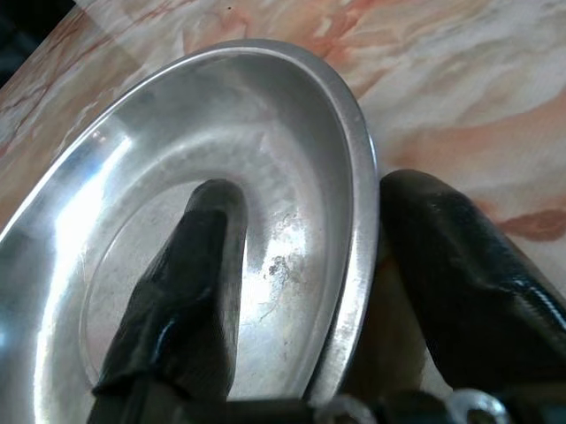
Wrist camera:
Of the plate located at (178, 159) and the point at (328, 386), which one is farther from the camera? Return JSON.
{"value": "plate located at (178, 159)"}
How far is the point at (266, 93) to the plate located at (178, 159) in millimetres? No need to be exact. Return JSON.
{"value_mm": 64}
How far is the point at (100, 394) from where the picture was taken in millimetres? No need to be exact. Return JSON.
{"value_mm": 60}
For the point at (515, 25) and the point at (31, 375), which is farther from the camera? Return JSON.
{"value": "point at (31, 375)"}
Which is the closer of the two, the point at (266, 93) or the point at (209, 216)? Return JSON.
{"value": "point at (209, 216)"}
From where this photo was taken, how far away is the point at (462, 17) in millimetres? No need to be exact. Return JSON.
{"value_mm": 142}
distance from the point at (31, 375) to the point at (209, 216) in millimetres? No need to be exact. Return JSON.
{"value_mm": 140}
